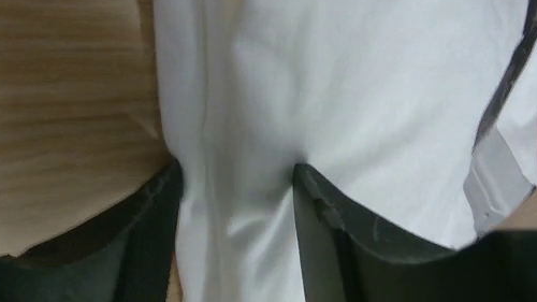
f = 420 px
approach-axis distance from the fingertips to the folded white cloth t-shirt at pixel 356,49: 2.1 cm
left or right from the jaws to the folded white cloth t-shirt at pixel 356,49: right
